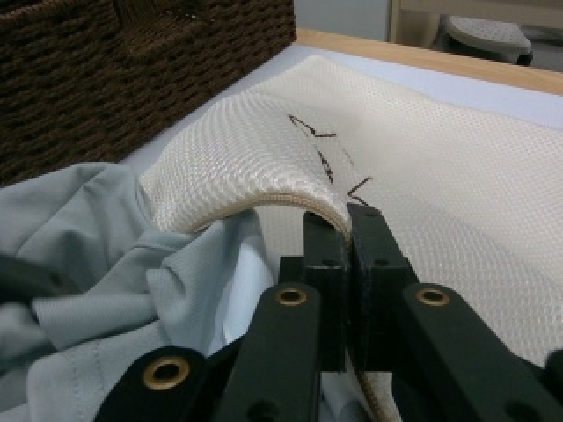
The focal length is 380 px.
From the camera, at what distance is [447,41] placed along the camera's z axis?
64.58 inches

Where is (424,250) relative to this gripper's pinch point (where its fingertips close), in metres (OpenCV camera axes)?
(0.058, 0.014, 0.084)

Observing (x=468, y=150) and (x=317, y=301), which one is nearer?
(x=317, y=301)

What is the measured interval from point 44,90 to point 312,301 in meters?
0.264

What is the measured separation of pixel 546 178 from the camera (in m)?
0.242

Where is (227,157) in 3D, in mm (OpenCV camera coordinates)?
(-18, -18, 131)

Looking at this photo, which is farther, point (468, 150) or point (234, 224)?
point (468, 150)

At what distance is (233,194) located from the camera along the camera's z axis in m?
0.111

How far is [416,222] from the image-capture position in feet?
0.707

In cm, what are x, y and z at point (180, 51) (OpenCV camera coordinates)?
(-8.5, -13.5, 32.9)

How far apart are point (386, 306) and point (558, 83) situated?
1.322 feet

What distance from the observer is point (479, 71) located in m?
0.391

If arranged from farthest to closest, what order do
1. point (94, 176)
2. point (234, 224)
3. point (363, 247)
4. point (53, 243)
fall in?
point (94, 176)
point (53, 243)
point (234, 224)
point (363, 247)

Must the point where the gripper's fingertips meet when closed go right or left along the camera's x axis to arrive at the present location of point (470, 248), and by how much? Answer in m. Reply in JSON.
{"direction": "right", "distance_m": 0.082}

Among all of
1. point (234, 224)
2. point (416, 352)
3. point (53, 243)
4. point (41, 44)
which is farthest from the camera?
point (41, 44)

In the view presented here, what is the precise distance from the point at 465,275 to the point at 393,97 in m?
0.200

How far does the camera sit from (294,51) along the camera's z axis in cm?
43.6

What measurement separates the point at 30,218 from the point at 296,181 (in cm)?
11.5

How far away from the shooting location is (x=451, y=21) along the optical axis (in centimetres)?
157.6

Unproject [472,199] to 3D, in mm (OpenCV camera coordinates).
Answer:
(123, -7, 239)

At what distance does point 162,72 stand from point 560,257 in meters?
0.312

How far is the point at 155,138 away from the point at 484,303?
28.3 centimetres

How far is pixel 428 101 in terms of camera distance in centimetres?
32.1

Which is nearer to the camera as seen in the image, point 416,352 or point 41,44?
point 416,352

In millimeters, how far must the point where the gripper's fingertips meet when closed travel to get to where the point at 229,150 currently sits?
52

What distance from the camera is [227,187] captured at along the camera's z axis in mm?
114

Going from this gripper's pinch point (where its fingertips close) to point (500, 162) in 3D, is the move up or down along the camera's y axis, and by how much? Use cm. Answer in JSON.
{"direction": "up", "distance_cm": 4.1}
